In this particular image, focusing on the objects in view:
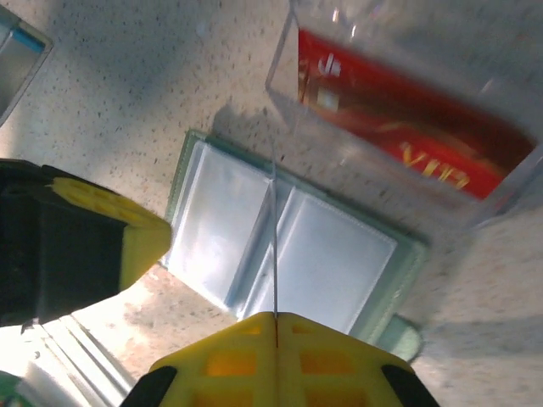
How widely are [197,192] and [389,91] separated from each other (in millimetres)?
134

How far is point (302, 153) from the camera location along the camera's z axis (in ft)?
0.613

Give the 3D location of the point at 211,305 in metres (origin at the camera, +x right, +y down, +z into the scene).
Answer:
(-0.043, 0.070, 0.234)

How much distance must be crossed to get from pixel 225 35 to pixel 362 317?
0.182 metres

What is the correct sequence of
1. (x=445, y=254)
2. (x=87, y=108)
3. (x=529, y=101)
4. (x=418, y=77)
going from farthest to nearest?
(x=87, y=108) > (x=445, y=254) > (x=529, y=101) > (x=418, y=77)

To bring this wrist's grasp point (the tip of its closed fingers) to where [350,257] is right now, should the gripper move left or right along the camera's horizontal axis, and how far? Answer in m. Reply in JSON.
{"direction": "right", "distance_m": 0.039}

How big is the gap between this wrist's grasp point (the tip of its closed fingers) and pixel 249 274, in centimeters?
11.2

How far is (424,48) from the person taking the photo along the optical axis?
0.497ft

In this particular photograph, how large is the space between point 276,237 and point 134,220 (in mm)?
77

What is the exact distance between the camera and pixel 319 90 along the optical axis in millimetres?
145

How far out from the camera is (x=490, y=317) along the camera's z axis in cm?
15.2

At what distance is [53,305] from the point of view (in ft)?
0.470

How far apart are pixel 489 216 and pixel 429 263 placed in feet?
0.112

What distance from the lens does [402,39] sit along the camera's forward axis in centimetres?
15.5

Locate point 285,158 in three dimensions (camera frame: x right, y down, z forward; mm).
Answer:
(7, -28, 192)

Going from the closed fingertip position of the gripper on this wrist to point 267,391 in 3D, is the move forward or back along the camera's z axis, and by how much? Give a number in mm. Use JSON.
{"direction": "back", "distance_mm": 38}

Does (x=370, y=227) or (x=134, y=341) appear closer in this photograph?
(x=370, y=227)

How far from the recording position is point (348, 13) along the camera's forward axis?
0.543ft

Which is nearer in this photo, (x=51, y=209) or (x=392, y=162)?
(x=51, y=209)

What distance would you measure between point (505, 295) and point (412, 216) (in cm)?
5.2

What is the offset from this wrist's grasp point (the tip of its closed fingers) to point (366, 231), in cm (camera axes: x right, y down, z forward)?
(4.6, -2.2, 7.4)

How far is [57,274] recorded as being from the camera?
0.140 metres

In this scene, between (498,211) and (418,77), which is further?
(498,211)

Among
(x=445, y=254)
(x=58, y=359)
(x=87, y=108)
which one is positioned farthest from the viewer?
(x=58, y=359)

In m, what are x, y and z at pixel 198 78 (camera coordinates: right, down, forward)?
(-0.049, -0.084, 0.215)

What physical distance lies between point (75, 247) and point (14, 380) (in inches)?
14.51

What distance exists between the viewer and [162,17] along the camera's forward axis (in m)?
0.224
